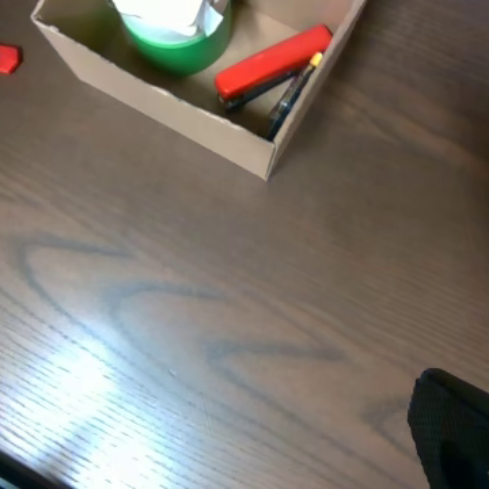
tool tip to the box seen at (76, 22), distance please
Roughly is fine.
roughly 0.33 metres

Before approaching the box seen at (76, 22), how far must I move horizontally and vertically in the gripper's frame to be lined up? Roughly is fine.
left 0.10 metres and up 0.09 metres

